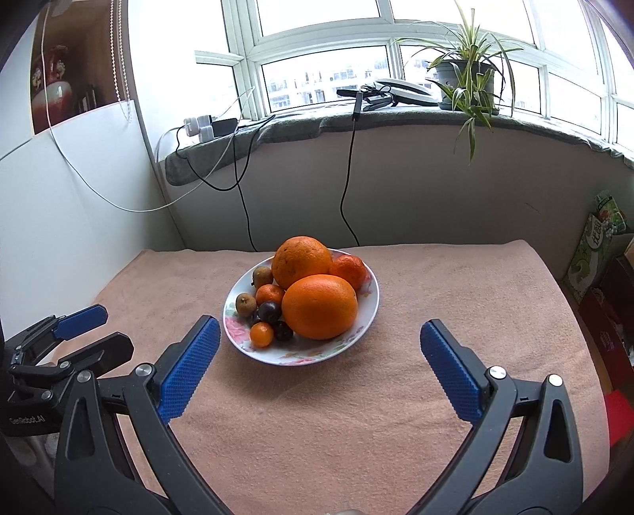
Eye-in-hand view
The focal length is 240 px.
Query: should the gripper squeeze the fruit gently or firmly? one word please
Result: gently
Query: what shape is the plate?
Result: the plate is round with a shallow rim.
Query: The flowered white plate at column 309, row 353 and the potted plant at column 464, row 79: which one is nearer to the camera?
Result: the flowered white plate
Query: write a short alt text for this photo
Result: a robot gripper with blue pads faces a plate of assorted fruit on a cloth-covered table by a window.
